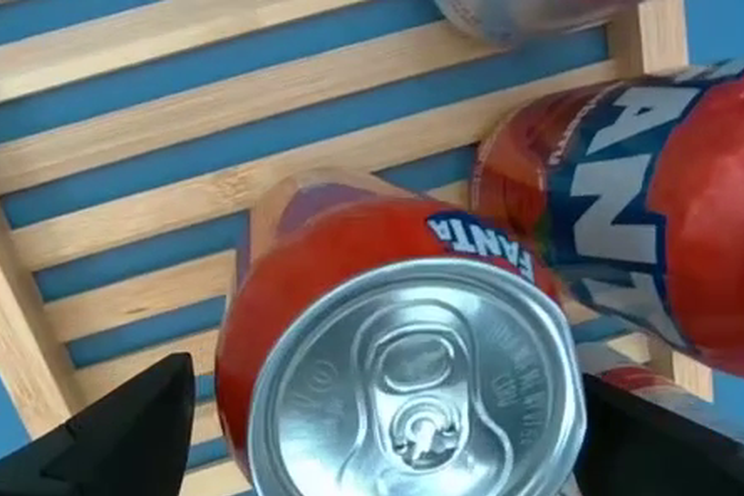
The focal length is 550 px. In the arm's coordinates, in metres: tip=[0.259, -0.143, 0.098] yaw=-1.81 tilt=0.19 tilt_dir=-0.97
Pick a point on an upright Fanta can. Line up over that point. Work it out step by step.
Upright Fanta can: at (403, 418)
Where the gripper would land: (389, 397)
Error right in the image ≈ -0.004 m
Error up in the image ≈ 0.006 m (as if seen from straight overhead; perspective puts the point's pixel below the landing spot)
Image right, in the arm's axes = (cos(yaw), sin(yaw)) = (cos(-1.81), sin(-1.81)) = (-0.237, -0.972)
Image up, in the arm's axes = (-sin(yaw), cos(yaw)) = (0.972, -0.237)
Move = error right × image right + error up × image up = -0.004 × (-0.237, -0.972) + 0.006 × (0.972, -0.237) = (0.007, 0.002) m
New position = tip + move = (0.259, -0.143) + (0.007, 0.002) = (0.266, -0.141) m
Length of the move = √(0.007² + 0.002²) = 0.007 m
Already lined up (within 0.02 m)? 0.007 < 0.02, so yes
